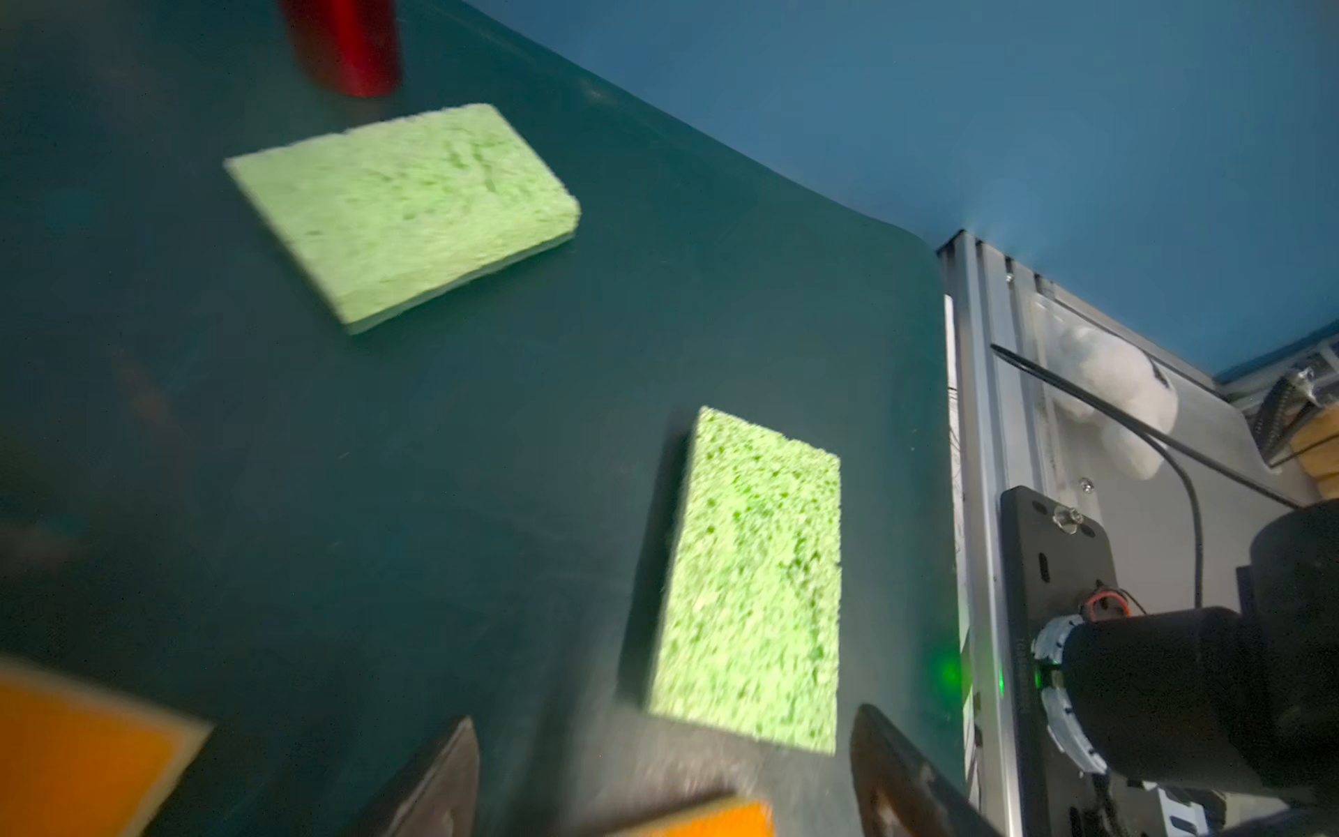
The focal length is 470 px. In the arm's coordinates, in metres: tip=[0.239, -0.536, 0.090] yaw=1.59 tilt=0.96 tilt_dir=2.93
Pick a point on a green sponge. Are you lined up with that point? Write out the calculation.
Green sponge: at (754, 580)
Spot straight below the gripper: (584, 725)
Error right in the image ≈ 0.062 m
Error up in the image ≈ 0.047 m
Image right, in the arm's axes = (cos(yaw), sin(yaw)) = (cos(1.59), sin(1.59)) = (-0.019, 1.000)
Image up, in the arm's axes = (-sin(yaw), cos(yaw)) = (-1.000, -0.019)
Move = error right × image right + error up × image up = 0.062 × (-0.019, 1.000) + 0.047 × (-1.000, -0.019) = (-0.048, 0.061) m
Goal = tip + move = (0.239, -0.536) + (-0.048, 0.061) = (0.191, -0.475) m
Length of the move = √((-0.048)² + 0.061²) = 0.078 m
Lined up (within 0.02 m)? 0.078 ≥ 0.02, so no
